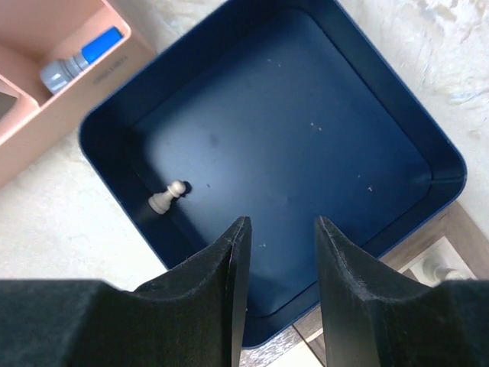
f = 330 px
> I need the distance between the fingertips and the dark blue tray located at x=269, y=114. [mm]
131
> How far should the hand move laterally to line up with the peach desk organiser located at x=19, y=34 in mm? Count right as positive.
-186
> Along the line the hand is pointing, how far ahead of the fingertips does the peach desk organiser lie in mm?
147
